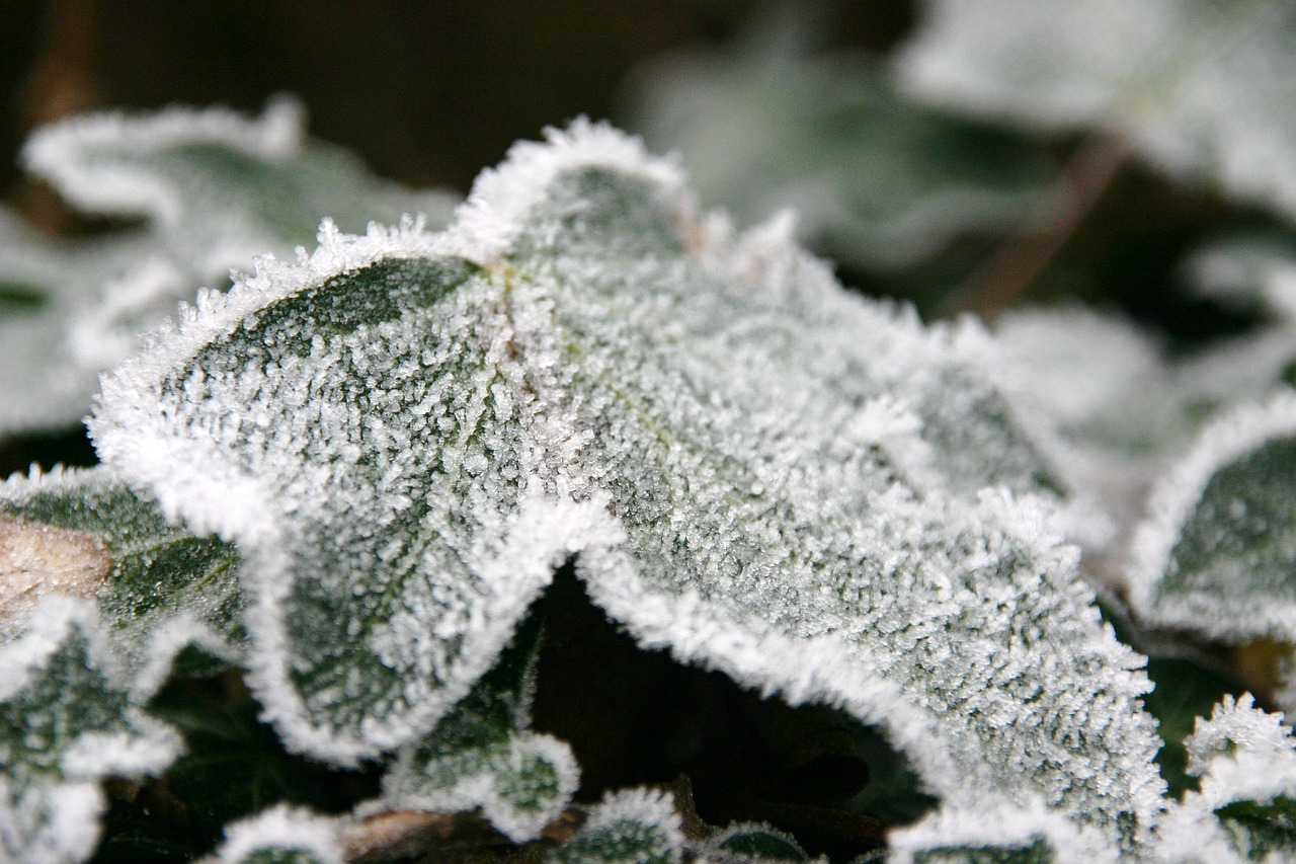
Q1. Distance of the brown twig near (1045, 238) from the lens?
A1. 0.11 m

